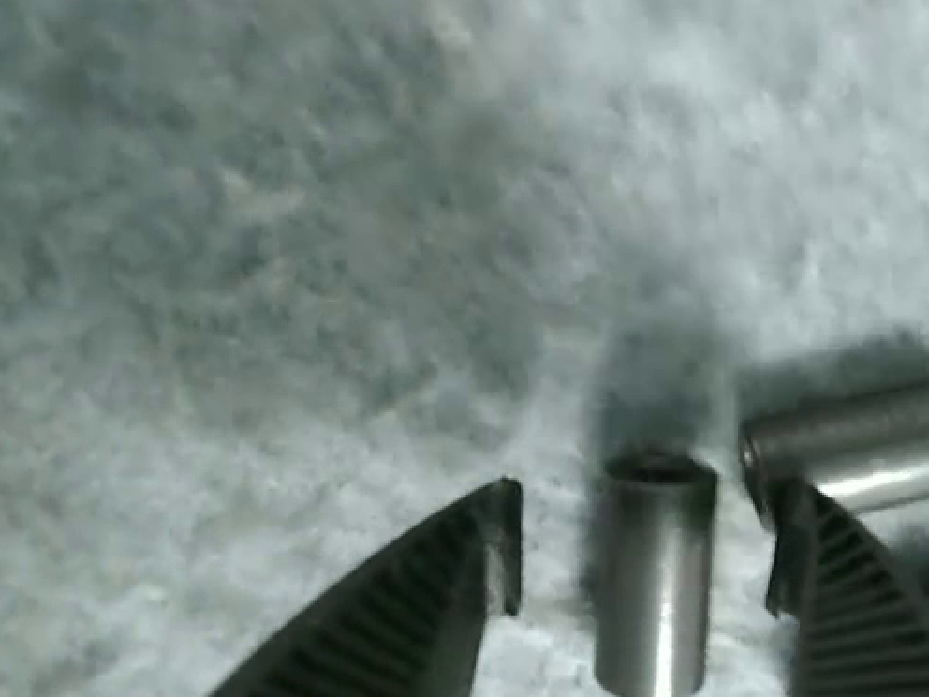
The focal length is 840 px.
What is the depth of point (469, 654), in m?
0.11
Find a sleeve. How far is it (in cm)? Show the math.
Pixel: (652, 581)
Endpoints: (596, 576), (710, 585)
Size in pixels = sqrt((710 - 596)^2 + (585 - 576)^2) = 114 px
Actual size: about 1.5 cm
Distance from the camera = focal length * actual size / size in pixels = 840 * 1.5 / 114 = 11.1 cm
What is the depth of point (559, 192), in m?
0.11
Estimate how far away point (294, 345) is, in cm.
11.4
